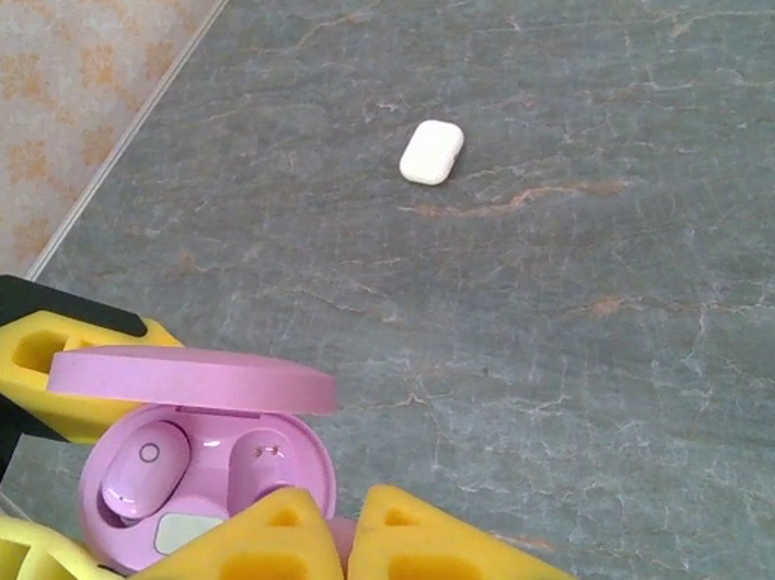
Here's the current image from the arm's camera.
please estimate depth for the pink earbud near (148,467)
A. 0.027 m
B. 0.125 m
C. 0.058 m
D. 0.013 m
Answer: B
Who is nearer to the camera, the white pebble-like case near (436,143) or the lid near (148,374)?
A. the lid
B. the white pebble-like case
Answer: A
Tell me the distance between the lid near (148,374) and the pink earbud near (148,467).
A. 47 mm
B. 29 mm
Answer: B
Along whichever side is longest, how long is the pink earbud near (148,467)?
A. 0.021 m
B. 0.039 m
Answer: A
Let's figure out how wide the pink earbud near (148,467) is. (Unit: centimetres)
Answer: 1.5 cm
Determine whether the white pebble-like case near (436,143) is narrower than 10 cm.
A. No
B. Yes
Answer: B
